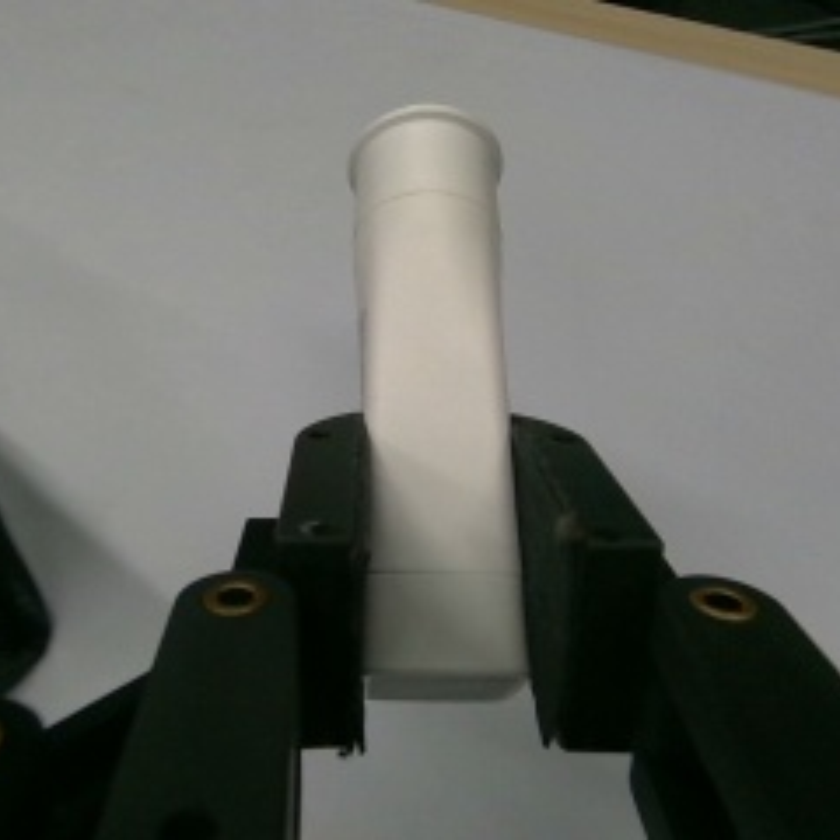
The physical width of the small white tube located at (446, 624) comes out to 1.9cm.
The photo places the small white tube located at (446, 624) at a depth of 8.8cm.
